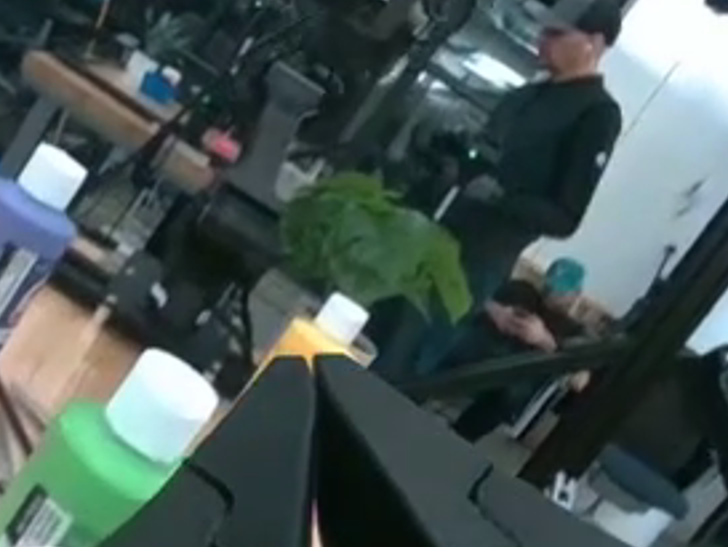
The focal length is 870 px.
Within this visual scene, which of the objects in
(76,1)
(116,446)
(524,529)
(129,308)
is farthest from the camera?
(76,1)

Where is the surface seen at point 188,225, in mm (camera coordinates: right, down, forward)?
(-153, -41, 729)

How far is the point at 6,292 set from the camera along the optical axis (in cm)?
40.4

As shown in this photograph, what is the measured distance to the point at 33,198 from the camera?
0.41 meters

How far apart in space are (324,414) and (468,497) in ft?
0.08

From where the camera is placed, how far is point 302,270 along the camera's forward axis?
81.9 centimetres

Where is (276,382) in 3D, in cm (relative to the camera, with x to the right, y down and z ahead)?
(-1.0, 1.2, 9.5)

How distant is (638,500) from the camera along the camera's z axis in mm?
3746

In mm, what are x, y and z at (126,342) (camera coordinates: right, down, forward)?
(-205, 59, 724)

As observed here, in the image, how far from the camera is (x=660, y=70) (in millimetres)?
4773

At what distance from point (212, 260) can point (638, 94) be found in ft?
14.56

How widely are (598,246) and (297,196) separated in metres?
4.31

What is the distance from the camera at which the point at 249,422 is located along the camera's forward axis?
8.4 centimetres

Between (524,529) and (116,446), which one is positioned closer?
(524,529)

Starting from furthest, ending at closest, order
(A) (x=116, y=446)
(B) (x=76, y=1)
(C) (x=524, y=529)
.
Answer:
(B) (x=76, y=1) → (A) (x=116, y=446) → (C) (x=524, y=529)

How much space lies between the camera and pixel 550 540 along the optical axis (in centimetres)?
6.4

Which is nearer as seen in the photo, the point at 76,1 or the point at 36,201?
the point at 36,201

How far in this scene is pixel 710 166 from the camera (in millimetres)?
4875

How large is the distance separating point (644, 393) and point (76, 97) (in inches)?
60.81

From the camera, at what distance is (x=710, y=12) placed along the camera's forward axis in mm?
4730

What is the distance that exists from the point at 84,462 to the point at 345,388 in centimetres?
17.0

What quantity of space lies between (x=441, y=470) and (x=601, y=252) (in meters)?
5.02

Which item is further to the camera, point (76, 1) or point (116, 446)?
point (76, 1)
